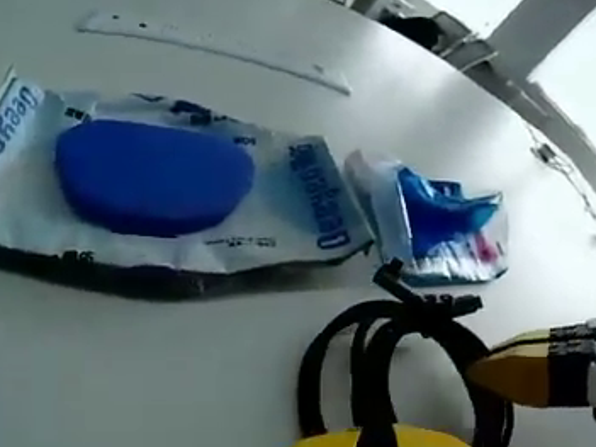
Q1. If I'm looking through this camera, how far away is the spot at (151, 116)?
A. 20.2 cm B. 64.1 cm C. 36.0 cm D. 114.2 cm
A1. A. 20.2 cm

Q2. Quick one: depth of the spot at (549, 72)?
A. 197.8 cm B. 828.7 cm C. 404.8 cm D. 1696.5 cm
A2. A. 197.8 cm

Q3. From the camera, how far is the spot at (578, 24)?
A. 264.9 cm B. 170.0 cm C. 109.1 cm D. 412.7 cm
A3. B. 170.0 cm

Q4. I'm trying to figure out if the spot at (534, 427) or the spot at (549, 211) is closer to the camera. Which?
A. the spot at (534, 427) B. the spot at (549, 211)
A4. A. the spot at (534, 427)

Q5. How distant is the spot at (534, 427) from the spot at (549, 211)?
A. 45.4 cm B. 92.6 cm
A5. A. 45.4 cm

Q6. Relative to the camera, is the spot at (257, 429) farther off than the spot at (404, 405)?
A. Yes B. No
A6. B. No

